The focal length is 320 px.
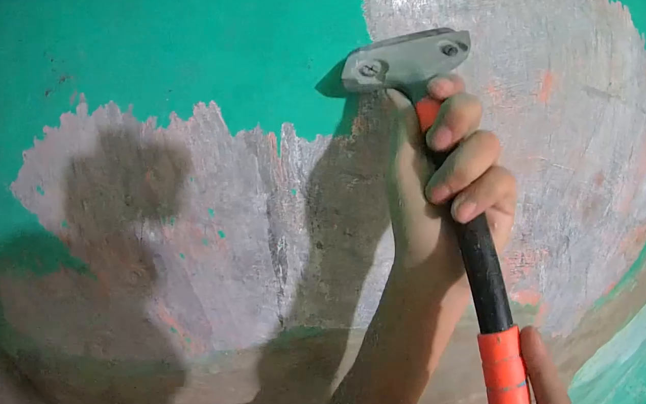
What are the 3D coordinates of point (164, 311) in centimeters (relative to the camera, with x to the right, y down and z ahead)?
(-16.8, 10.7, 28.3)

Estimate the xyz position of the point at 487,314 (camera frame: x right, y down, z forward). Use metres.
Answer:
(0.084, 0.057, 0.137)

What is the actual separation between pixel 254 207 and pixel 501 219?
0.18 metres

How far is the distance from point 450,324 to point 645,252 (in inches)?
26.29

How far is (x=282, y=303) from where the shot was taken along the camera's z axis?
30.2 cm

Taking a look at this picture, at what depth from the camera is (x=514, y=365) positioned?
11.9 cm

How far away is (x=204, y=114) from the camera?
213 millimetres

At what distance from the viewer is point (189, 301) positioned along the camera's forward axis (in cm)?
28.3

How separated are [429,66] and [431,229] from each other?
105 millimetres

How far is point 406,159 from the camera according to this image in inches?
6.74

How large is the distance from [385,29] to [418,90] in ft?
0.22

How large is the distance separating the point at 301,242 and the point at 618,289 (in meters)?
0.71

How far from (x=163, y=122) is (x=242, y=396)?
0.35 metres

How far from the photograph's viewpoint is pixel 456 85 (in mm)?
166

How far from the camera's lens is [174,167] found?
0.23m

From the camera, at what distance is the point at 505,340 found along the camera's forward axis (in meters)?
0.12

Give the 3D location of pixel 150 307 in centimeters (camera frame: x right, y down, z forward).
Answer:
(-18.3, 10.2, 27.7)

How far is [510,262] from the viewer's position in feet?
1.08
